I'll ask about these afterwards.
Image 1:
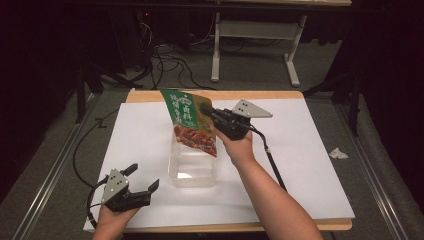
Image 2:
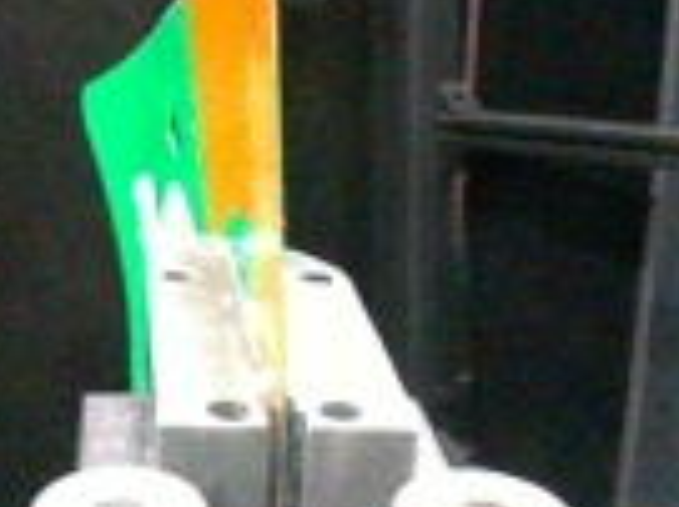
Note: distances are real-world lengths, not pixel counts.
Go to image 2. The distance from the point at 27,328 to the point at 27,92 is 0.3 m.
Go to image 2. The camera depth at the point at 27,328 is 1.2 m.
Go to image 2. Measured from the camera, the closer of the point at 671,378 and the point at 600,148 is the point at 600,148.
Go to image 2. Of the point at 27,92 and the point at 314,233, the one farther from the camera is the point at 314,233.
